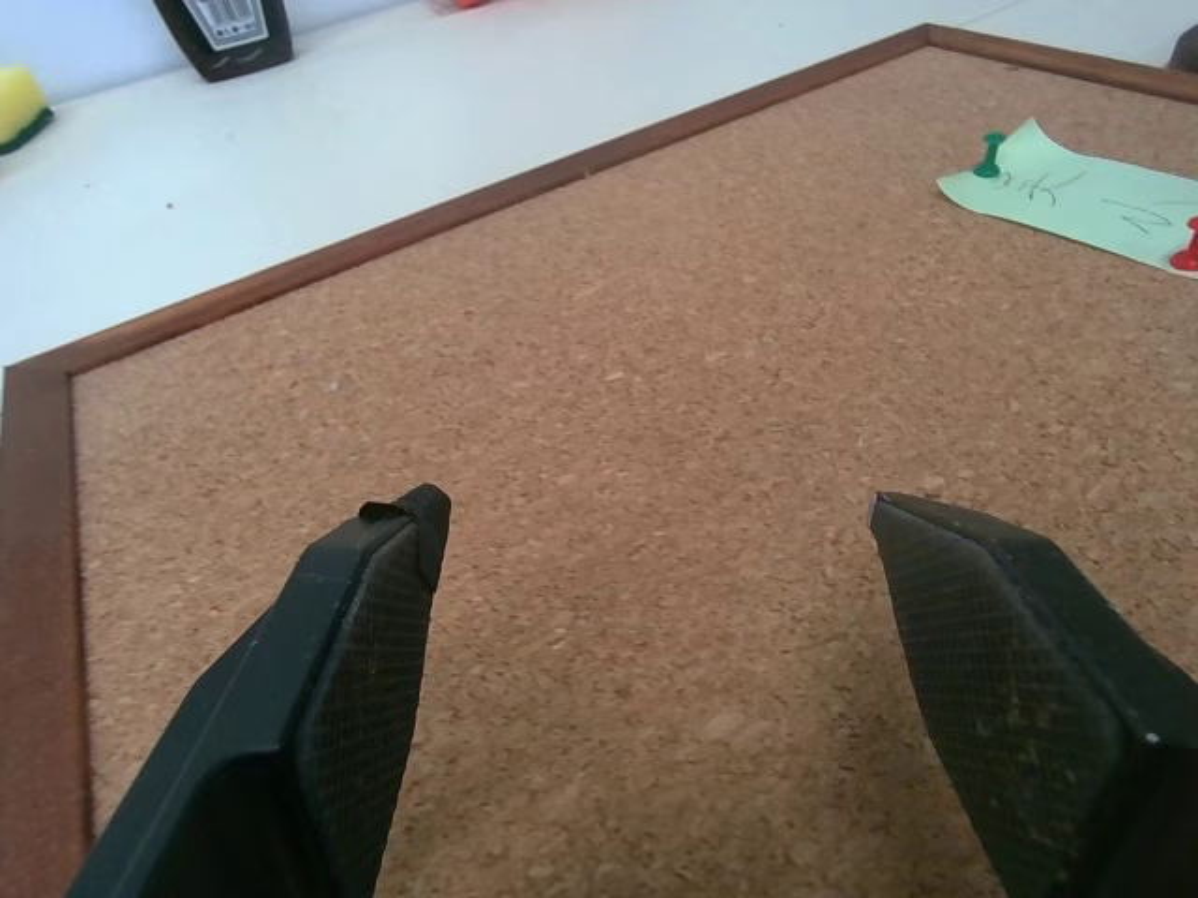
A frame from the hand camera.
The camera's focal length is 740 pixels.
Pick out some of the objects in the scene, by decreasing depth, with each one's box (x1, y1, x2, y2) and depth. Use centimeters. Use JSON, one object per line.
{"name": "black bottle", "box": [155, 0, 292, 82], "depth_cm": 48.9}
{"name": "yellow sponge", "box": [0, 65, 52, 155], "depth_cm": 47.0}
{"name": "dark round object", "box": [1170, 24, 1198, 73], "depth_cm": 28.5}
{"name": "green paper note", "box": [938, 120, 1198, 277], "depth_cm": 20.3}
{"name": "red object", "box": [1170, 217, 1198, 271], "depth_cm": 18.4}
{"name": "cork board", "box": [73, 49, 1198, 896], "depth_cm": 17.7}

